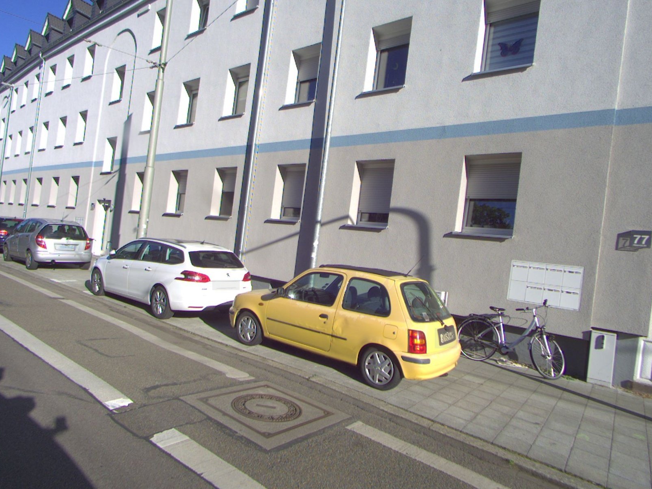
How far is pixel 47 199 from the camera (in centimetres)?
2115

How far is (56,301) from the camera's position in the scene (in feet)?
26.1

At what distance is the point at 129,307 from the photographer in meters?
8.38

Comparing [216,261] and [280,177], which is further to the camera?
[280,177]

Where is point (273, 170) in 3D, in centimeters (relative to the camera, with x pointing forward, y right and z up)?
(1110, -146, 197)

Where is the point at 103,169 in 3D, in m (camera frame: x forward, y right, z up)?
(17.68, -9.99, 3.22)

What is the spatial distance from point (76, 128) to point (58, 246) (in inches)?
391

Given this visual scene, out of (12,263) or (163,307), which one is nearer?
(163,307)

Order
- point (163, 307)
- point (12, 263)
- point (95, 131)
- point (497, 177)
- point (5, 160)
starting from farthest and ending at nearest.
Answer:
point (5, 160) > point (95, 131) > point (12, 263) > point (497, 177) > point (163, 307)

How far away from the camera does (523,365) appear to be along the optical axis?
23.1 ft

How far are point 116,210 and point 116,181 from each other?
3.92 feet

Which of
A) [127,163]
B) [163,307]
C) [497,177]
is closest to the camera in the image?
[163,307]

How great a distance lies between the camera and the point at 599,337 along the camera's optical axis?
6.50 meters

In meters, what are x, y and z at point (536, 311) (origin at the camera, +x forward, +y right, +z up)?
(6.93, 3.55, -1.10)

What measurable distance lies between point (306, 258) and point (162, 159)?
7790 millimetres

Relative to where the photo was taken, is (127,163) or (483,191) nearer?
(483,191)

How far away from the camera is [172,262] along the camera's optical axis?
25.1ft

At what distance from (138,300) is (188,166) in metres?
6.66

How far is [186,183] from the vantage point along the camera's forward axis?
14089 millimetres

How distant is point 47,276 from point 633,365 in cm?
1394

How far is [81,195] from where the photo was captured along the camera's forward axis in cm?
1858

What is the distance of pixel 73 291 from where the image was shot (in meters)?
9.45

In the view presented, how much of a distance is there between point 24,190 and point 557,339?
94.8ft
